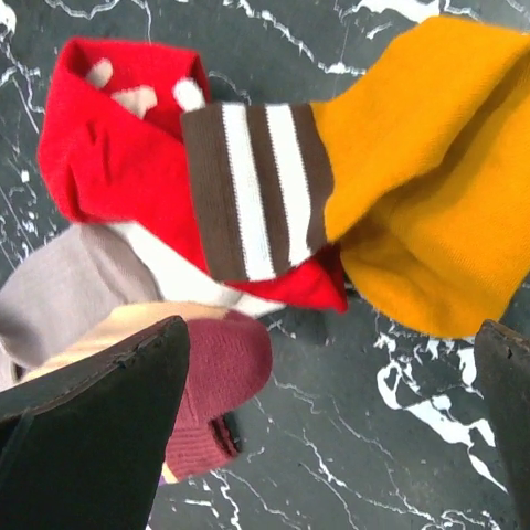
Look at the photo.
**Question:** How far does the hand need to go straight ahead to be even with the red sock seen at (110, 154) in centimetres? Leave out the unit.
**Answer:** 8.0

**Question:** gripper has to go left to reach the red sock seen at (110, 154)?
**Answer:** Yes

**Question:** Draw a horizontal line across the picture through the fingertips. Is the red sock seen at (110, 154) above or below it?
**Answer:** Above

